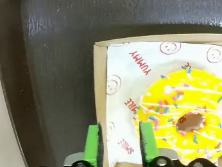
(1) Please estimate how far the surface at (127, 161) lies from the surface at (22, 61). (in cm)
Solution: Approx. 14.2 centimeters.
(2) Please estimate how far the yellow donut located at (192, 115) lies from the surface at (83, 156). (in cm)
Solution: Approx. 11.1 centimeters.
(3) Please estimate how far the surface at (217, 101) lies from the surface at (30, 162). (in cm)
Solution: Approx. 19.4 centimeters.
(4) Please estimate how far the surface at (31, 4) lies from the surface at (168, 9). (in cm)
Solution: Approx. 12.0 centimeters.
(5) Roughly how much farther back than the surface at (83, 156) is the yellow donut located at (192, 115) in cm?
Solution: Approx. 7.4 centimeters.
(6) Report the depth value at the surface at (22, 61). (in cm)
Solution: Approx. 20.5 centimeters.
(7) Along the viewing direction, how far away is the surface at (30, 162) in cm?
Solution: Approx. 22.9 centimeters.
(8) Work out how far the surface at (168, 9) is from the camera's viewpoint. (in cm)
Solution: Approx. 18.6 centimeters.
